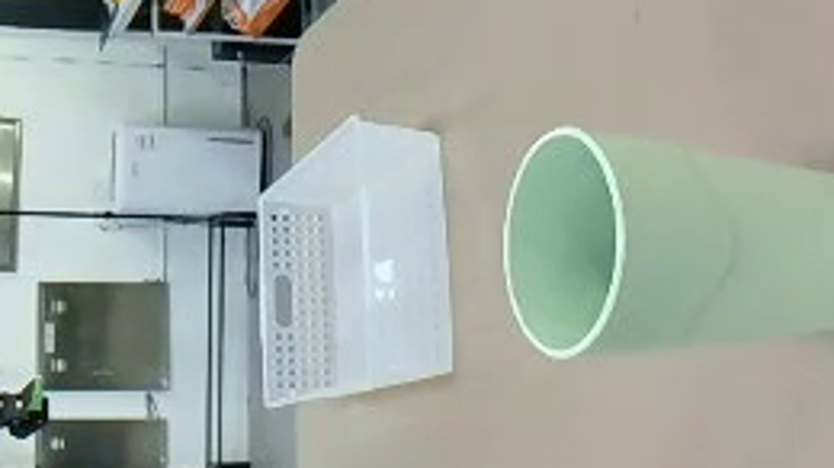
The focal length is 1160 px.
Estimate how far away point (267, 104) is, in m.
4.405
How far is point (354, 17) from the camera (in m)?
1.089
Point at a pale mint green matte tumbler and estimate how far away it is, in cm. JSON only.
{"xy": [643, 242], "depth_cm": 39.2}
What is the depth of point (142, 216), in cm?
418.1
